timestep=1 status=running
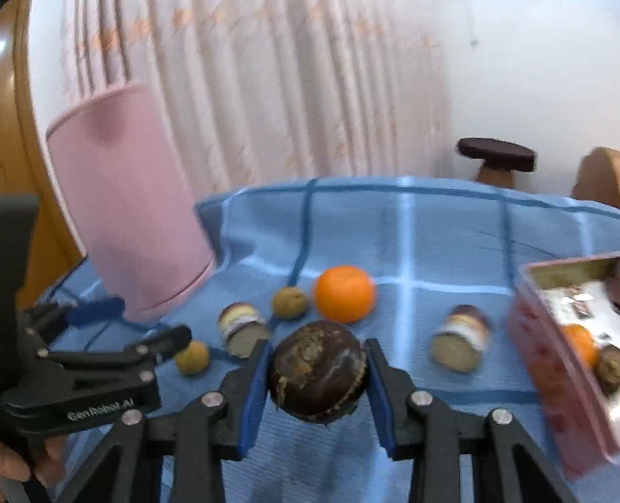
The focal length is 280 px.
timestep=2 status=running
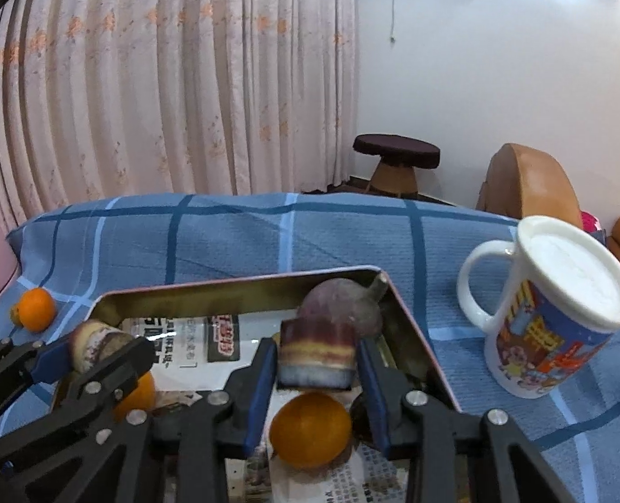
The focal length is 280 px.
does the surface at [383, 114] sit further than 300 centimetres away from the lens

No

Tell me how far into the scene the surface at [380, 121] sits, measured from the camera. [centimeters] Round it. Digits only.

218

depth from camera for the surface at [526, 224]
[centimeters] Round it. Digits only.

13

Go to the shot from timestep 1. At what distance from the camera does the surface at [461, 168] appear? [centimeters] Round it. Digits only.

218

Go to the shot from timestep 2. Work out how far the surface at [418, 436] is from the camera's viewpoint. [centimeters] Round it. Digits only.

6

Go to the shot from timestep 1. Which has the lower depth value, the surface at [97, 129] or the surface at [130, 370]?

surface at [130, 370]

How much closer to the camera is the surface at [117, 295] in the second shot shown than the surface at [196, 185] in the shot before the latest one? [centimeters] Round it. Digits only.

79

